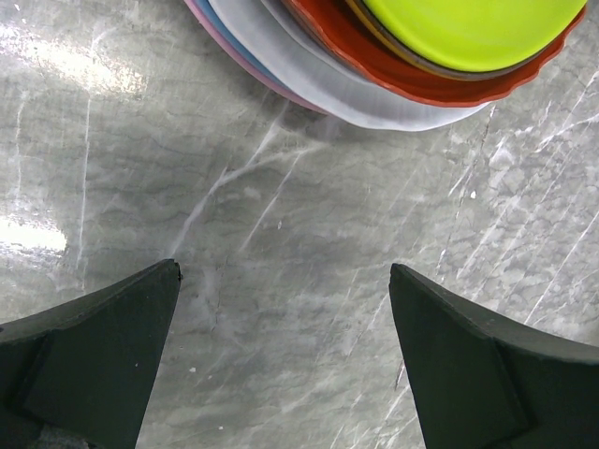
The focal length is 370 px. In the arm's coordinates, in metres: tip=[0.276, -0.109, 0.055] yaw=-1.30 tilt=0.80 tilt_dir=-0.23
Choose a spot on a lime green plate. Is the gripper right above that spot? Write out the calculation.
Lime green plate: at (462, 35)
Where the gripper would land: (247, 244)
Offset right in the image ≈ 0.048 m
Offset up in the image ≈ 0.086 m
Image right, in the arm's axes = (cos(yaw), sin(yaw)) = (cos(-1.30), sin(-1.30)) = (0.267, -0.964)
Image up, in the arm's axes = (-sin(yaw), cos(yaw)) = (0.964, 0.267)
Move = offset right * image right + offset up * image up = 0.048 * (0.267, -0.964) + 0.086 * (0.964, 0.267) = (0.096, -0.023) m
New position = tip + move = (0.276, -0.109) + (0.096, -0.023) = (0.372, -0.132) m
Length of the move = sqrt(0.096^2 + (-0.023)^2) = 0.099 m
Lined up (within 0.02 m)? 0.099 >= 0.02, so no
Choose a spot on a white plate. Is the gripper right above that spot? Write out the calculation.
White plate: at (362, 103)
Where the gripper would land: (247, 244)
Offset right in the image ≈ 0.030 m
Offset up in the image ≈ 0.066 m
Image right, in the arm's axes = (cos(yaw), sin(yaw)) = (cos(-1.30), sin(-1.30)) = (0.267, -0.964)
Image up, in the arm's axes = (-sin(yaw), cos(yaw)) = (0.964, 0.267)
Move = offset right * image right + offset up * image up = 0.030 * (0.267, -0.964) + 0.066 * (0.964, 0.267) = (0.072, -0.011) m
New position = tip + move = (0.276, -0.109) + (0.072, -0.011) = (0.348, -0.120) m
Length of the move = sqrt(0.072^2 + (-0.011)^2) = 0.073 m
Lined up (within 0.02 m)? 0.073 >= 0.02, so no
